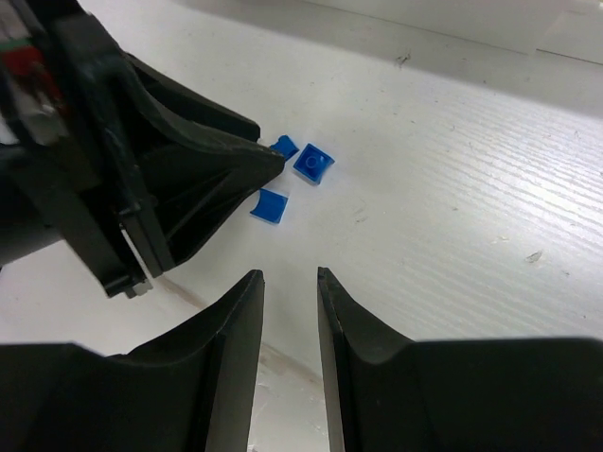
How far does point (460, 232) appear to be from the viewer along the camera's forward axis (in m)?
0.184

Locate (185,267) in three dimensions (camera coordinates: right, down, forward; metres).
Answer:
(-0.072, 0.025, 0.230)

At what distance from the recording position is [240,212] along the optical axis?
221 mm

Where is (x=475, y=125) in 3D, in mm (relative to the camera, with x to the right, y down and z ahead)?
(86, -50, 184)

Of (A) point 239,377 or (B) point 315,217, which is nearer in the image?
(A) point 239,377

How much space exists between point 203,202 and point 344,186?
0.259ft

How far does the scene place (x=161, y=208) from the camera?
14.9cm

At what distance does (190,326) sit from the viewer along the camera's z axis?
8.9cm

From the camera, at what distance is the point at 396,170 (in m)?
0.195

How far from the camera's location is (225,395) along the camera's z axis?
78mm

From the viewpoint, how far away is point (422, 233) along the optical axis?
18.9 centimetres

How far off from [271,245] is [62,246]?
157mm

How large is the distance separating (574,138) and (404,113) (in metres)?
0.078

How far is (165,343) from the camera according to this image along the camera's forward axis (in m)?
0.077

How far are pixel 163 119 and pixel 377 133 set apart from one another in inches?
4.86

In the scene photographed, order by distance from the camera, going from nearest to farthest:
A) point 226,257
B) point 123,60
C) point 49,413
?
point 49,413, point 123,60, point 226,257

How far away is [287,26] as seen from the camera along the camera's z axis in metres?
0.217

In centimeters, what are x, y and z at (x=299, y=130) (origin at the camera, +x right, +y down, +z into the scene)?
(-0.1, -5.4, 21.2)

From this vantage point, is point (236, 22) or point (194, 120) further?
point (236, 22)

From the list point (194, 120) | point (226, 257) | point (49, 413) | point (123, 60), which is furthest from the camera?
point (226, 257)

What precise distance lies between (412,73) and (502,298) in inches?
4.80

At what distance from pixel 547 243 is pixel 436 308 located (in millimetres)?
59

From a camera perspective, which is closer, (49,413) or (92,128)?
(49,413)
